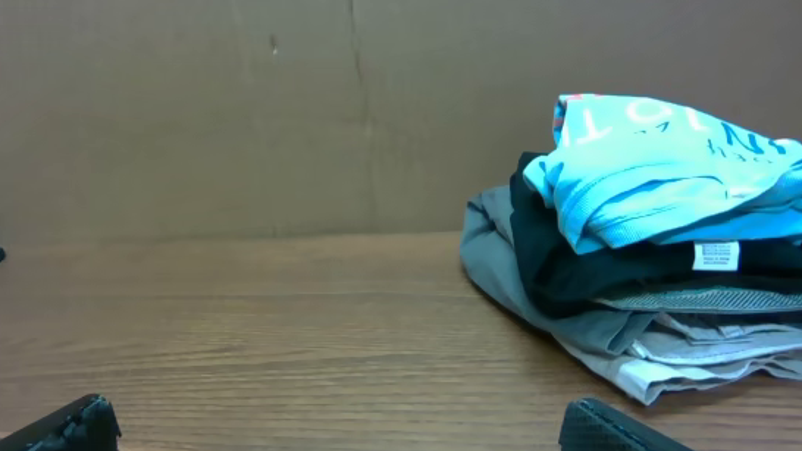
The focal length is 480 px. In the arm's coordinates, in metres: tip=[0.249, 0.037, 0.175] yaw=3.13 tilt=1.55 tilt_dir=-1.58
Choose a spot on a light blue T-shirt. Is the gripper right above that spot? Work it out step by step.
Light blue T-shirt: at (657, 174)
Where the gripper would land: below the image
Gap right in the image ≈ 0.210 m
Gap up in the image ≈ 0.243 m
Image right, in the arm's axes = (cos(yaw), sin(yaw)) = (cos(3.13), sin(3.13)) = (-1.000, 0.012)
Image up, in the arm's axes = (-sin(yaw), cos(yaw)) = (-0.012, -1.000)
Move = gap right × image right + gap up × image up = 0.210 × (-1.000, 0.012) + 0.243 × (-0.012, -1.000) = (-0.213, -0.240) m
New position = tip + move = (0.249, 0.037) + (-0.213, -0.240) = (0.036, -0.203) m
Distance to move = √((-0.213)² + (-0.240)²) = 0.321 m
Lined up (within 0.02 m)? 0.321 ≥ 0.02, so no
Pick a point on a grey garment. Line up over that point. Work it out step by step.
Grey garment: at (601, 331)
Where the gripper would land: below the image
Gap right in the image ≈ 0.165 m
Gap up in the image ≈ 0.202 m
Image right, in the arm's axes = (cos(yaw), sin(yaw)) = (cos(3.13), sin(3.13)) = (-1.000, 0.012)
Image up, in the arm's axes = (-sin(yaw), cos(yaw)) = (-0.012, -1.000)
Move = gap right × image right + gap up × image up = 0.165 × (-1.000, 0.012) + 0.202 × (-0.012, -1.000) = (-0.167, -0.200) m
New position = tip + move = (0.249, 0.037) + (-0.167, -0.200) = (0.082, -0.163) m
Distance to move = √((-0.167)² + (-0.200)²) = 0.261 m
Lined up already (within 0.02 m)? 0.261 ≥ 0.02, so no
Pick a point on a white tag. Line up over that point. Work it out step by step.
White tag: at (716, 254)
Where the gripper would land: below the image
Gap right in the image ≈ 0.229 m
Gap up in the image ≈ 0.200 m
Image right, in the arm's axes = (cos(yaw), sin(yaw)) = (cos(3.13), sin(3.13)) = (-1.000, 0.012)
Image up, in the arm's axes = (-sin(yaw), cos(yaw)) = (-0.012, -1.000)
Move = gap right × image right + gap up × image up = 0.229 × (-1.000, 0.012) + 0.200 × (-0.012, -1.000) = (-0.231, -0.197) m
New position = tip + move = (0.249, 0.037) + (-0.231, -0.197) = (0.018, -0.160) m
Distance to move = √((-0.231)² + (-0.197)²) = 0.304 m
Lined up already (within 0.02 m)? 0.304 ≥ 0.02, so no
